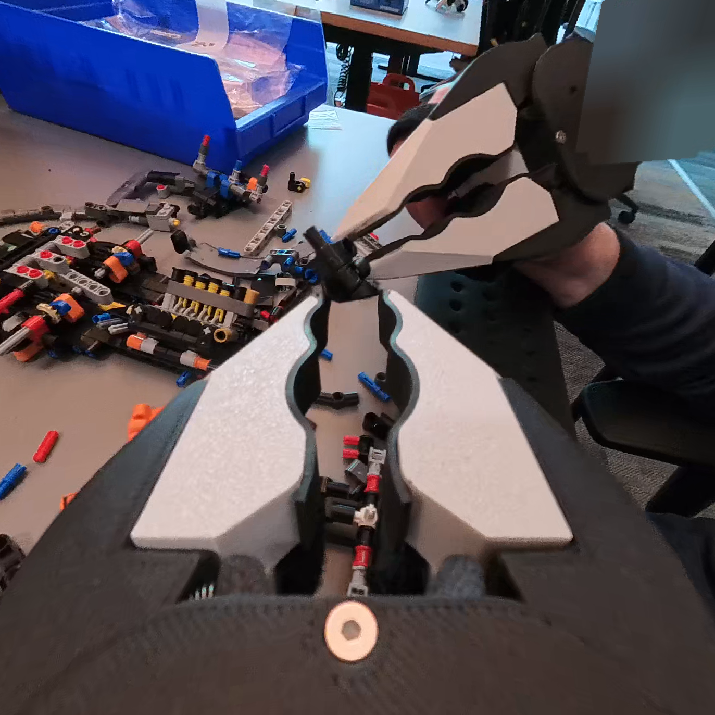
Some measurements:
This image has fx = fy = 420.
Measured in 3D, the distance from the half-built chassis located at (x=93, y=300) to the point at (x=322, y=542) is 19.0 cm.
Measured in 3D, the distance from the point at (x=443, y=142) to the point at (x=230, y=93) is 33.2 cm.
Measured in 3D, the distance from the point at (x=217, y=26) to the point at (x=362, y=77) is 118.5 cm.
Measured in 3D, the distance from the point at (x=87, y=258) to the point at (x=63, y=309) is 4.8 cm.
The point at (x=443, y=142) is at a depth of 16.5 cm.
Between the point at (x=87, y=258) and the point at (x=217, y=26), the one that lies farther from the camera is the point at (x=217, y=26).
